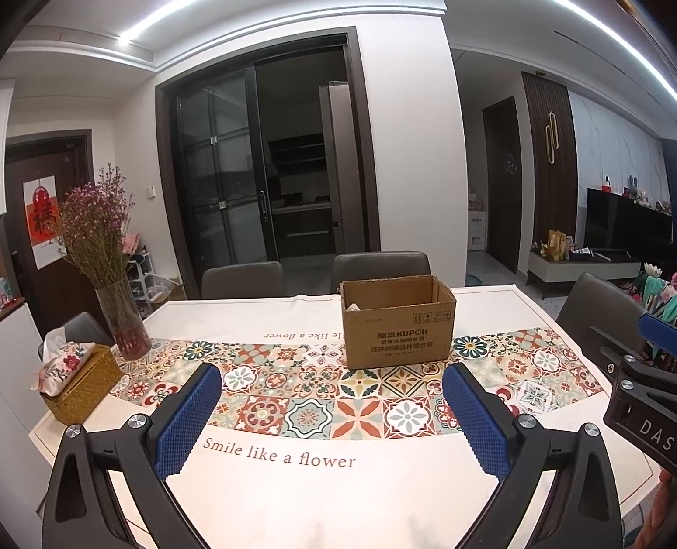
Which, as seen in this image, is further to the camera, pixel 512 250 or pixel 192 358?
pixel 512 250

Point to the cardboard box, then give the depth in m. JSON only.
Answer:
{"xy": [398, 327], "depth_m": 0.520}

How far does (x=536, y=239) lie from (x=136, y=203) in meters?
3.804

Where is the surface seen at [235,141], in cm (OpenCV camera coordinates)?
(-72.1, -95.8, 164.3)

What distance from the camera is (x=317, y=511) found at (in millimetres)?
265

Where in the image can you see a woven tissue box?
[79, 384]

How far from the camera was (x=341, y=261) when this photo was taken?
1.013m

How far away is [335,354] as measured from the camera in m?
0.628

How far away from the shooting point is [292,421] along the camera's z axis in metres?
0.437

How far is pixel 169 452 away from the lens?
0.057 m

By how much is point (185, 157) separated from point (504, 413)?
89.44 inches

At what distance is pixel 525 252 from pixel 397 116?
213.0cm

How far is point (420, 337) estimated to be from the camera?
529 mm

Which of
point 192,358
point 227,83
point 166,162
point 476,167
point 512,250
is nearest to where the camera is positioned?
point 192,358

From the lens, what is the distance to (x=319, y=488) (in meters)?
0.304

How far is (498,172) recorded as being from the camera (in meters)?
2.942

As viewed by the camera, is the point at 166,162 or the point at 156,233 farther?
the point at 156,233

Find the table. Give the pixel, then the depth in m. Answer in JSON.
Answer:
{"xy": [404, 506], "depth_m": 0.260}

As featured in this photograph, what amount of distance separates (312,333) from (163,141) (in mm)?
1933

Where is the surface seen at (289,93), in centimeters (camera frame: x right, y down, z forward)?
(-60.7, -236.6, 287.4)
